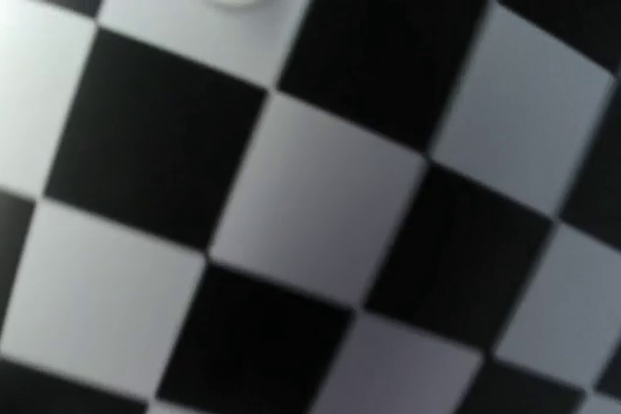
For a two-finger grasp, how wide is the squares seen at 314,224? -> approx. 3.2cm
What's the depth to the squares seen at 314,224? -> approx. 11.1cm
